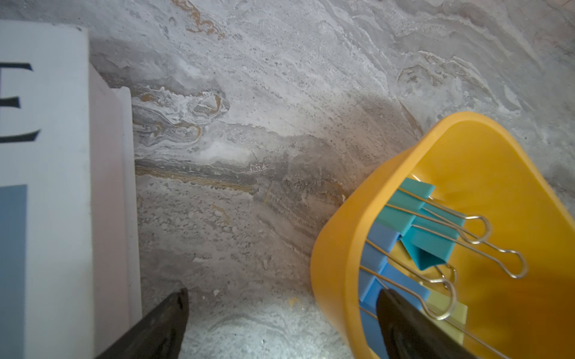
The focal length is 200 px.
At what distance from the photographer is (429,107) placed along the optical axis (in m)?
0.20

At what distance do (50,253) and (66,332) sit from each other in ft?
0.09

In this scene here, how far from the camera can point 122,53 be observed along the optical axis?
5.16 inches

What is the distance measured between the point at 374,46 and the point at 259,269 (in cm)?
21.6

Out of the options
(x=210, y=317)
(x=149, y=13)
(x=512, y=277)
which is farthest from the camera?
(x=512, y=277)

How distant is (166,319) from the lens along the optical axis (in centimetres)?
8.2

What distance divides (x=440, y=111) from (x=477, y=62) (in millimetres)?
103

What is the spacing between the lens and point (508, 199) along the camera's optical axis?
13.5 cm

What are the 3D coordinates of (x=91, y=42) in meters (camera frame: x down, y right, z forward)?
(-0.082, -0.122, 0.127)

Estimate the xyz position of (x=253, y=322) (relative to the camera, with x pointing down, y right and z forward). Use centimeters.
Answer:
(8.3, -1.9, 12.5)

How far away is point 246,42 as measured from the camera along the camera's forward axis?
0.16 meters

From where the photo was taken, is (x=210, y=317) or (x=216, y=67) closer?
(x=210, y=317)

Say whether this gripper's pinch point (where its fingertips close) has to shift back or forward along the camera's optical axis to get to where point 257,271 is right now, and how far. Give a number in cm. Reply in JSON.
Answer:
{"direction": "forward", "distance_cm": 3.6}

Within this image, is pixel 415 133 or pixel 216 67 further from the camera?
pixel 415 133

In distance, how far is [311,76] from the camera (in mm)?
170

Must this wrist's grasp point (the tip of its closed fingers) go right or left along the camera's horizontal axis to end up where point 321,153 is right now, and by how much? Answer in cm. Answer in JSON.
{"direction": "right", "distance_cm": 2.9}

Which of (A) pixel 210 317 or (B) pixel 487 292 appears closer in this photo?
(A) pixel 210 317

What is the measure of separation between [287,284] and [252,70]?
14.8cm

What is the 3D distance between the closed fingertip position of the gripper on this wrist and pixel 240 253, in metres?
0.04

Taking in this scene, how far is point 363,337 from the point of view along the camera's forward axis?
0.250 ft

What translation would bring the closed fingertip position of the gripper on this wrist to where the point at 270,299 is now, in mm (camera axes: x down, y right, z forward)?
(21, -9, 35)

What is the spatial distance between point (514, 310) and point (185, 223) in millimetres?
259

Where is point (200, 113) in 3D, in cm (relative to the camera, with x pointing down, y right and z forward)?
(-4.3, -5.8, 13.8)

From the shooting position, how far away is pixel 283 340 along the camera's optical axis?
12.8 cm

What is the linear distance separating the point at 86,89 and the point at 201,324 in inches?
4.90

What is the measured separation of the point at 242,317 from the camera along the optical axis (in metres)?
0.12

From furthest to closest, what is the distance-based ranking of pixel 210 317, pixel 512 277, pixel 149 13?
pixel 512 277
pixel 149 13
pixel 210 317
